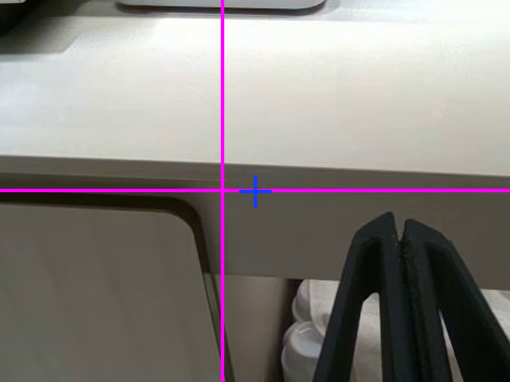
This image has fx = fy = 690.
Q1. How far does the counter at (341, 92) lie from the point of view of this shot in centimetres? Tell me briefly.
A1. Somewhere near 49.9 centimetres.

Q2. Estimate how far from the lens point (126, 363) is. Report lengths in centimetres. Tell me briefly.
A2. I'd estimate 57.8 centimetres.

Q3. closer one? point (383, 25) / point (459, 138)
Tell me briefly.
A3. Point (459, 138).

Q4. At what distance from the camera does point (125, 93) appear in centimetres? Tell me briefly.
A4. Roughly 52.3 centimetres from the viewpoint.

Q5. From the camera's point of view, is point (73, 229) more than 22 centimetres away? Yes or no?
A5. Yes

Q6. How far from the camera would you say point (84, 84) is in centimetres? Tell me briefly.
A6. I'd say 54.0 centimetres.

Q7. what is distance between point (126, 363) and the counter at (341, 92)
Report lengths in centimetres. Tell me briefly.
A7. Just about 28.3 centimetres.

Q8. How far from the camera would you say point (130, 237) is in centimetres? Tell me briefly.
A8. Around 48.4 centimetres.

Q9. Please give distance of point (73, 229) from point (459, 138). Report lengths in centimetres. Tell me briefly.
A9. I'd say 26.7 centimetres.

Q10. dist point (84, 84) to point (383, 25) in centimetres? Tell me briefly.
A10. Approximately 24.2 centimetres.

